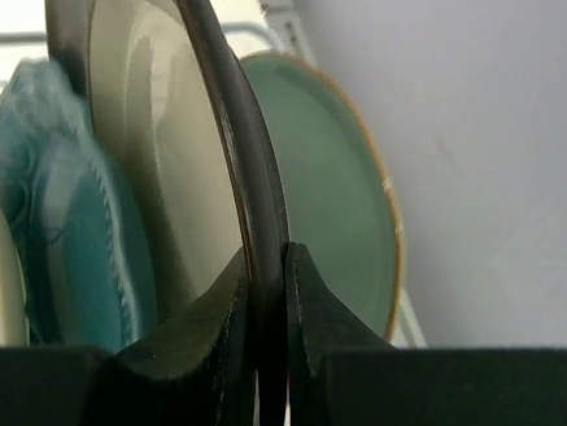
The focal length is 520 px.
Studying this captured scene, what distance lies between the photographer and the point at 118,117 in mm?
215

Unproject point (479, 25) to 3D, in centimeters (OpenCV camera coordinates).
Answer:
(13.9, -13.3, 35.3)

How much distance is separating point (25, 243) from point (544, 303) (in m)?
0.345

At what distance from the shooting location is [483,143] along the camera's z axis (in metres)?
0.375

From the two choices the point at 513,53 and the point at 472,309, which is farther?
the point at 472,309

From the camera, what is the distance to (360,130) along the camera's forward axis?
222 mm

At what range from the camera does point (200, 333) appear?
8.5 centimetres

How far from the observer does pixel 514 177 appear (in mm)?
360

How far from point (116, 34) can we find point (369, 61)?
306mm

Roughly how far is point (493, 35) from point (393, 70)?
0.102 metres

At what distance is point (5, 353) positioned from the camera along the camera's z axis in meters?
0.036

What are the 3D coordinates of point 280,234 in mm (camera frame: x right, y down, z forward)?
(-1, 5, 117)

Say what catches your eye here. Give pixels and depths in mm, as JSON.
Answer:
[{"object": "pale teal plate", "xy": [330, 212], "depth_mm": 248}, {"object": "dark teal plate", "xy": [57, 225], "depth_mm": 272}, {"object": "silver-rimmed cream plate", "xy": [155, 134], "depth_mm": 207}]

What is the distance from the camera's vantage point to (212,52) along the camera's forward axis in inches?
4.28

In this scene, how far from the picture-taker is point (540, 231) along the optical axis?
0.353 metres

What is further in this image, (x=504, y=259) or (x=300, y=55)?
(x=300, y=55)

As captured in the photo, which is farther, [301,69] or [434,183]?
[434,183]
